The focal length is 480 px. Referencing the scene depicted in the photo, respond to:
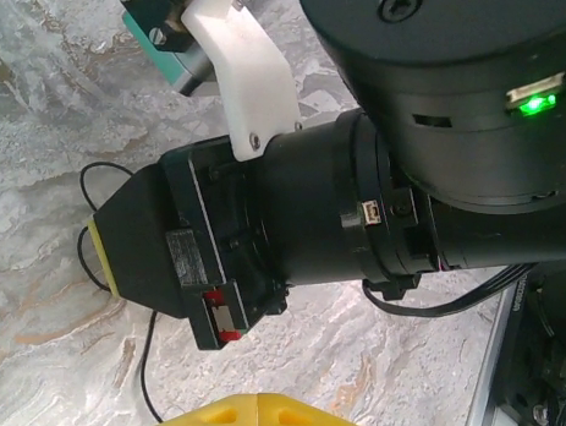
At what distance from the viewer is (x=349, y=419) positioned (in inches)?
10.39

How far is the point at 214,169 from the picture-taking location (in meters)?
0.148

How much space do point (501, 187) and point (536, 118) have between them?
0.024 metres

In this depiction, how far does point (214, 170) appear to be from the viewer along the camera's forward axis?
0.486 ft

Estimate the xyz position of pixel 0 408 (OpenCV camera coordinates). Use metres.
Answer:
(-0.117, 0.081, 0.186)

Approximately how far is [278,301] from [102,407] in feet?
0.339

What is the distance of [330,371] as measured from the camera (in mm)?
271

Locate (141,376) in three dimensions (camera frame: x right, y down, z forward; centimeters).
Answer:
(-6.7, 7.7, 22.0)

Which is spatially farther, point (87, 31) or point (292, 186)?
point (87, 31)

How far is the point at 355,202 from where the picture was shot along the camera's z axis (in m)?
0.145

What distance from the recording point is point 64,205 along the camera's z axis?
0.775 ft

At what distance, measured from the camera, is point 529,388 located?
13.14 inches

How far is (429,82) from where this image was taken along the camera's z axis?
71 millimetres

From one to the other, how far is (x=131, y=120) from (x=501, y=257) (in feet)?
0.702

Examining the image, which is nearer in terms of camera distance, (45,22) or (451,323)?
(45,22)

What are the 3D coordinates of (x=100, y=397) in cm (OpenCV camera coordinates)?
(-8.2, 8.3, 20.7)

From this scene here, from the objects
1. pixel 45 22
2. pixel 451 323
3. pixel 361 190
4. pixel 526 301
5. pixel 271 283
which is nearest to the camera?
pixel 361 190

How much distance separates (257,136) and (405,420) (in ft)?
0.682

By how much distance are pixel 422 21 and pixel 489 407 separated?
320 millimetres

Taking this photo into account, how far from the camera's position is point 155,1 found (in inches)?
6.32

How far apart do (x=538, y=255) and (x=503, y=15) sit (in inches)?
3.67

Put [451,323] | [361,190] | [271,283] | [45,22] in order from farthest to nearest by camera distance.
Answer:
[451,323], [45,22], [271,283], [361,190]

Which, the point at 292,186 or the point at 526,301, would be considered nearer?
the point at 292,186
